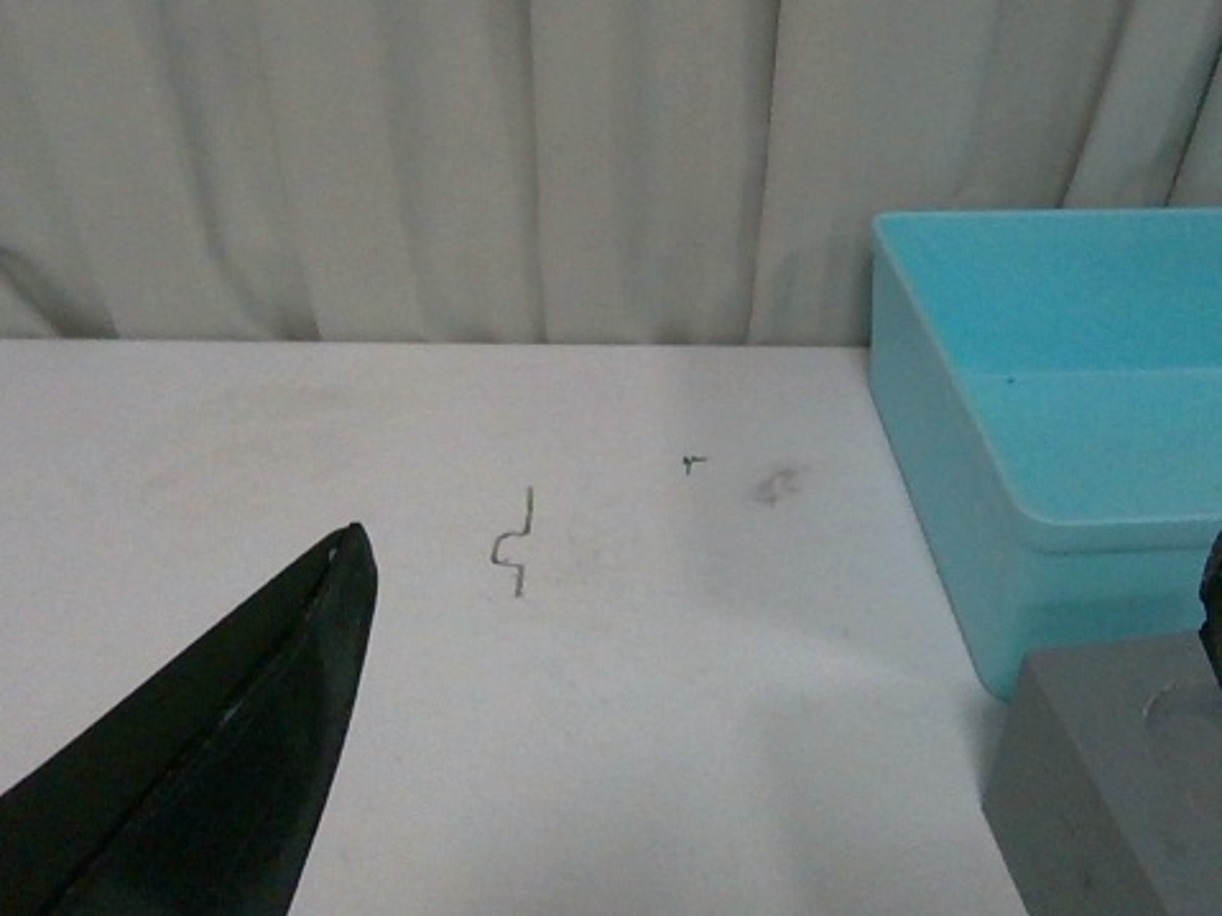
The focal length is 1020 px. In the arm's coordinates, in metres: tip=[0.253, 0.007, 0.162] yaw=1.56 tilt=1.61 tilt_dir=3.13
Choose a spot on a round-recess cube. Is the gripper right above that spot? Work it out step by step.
Round-recess cube: pixel (1136, 782)
Going straight down, the gripper lands: below the image
Offset right in the image ~ 0.123 m
Offset up in the image ~ 0.105 m
Image right, in the arm's axes = (cos(yaw), sin(yaw)) = (cos(1.56), sin(1.56)) = (0.011, 1.000)
Image up, in the arm's axes = (-sin(yaw), cos(yaw)) = (-1.000, 0.011)
Move = offset right * image right + offset up * image up = 0.123 * (0.011, 1.000) + 0.105 * (-1.000, 0.011) = (-0.104, 0.124) m
Target = tip + move = (0.253, 0.007) + (-0.104, 0.124) = (0.149, 0.131) m
Distance to move = sqrt((-0.104)**2 + 0.124**2) = 0.162 m
Lined up (within 0.02 m)? 0.162 >= 0.02, so no
